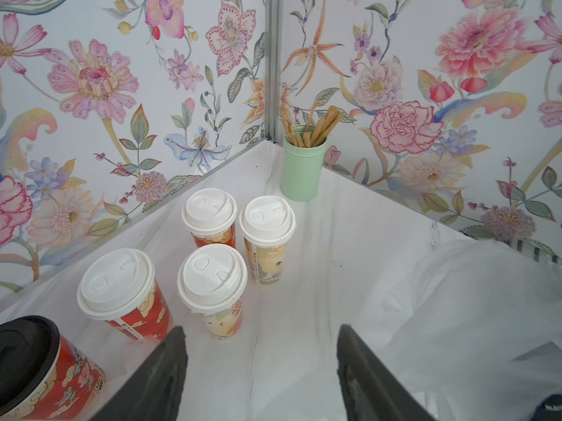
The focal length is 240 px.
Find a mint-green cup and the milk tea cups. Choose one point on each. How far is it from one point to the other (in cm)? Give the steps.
Mint-green cup: at (303, 171), depth ≈ 56.3 cm
Milk tea cups: at (220, 321), depth ≈ 32.4 cm
Gap in the image plane ≈ 27.1 cm
Depth gap = 56.3 − 32.4 = 23.9 cm
Distance = √(gap in the image plane² + depth gap²) = √(27.1² + 23.9²) = 36.1 cm
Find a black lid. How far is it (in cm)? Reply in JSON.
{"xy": [0, 361], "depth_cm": 23.7}
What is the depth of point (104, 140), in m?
0.508
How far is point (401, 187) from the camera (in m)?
0.676
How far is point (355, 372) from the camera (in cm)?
7.7
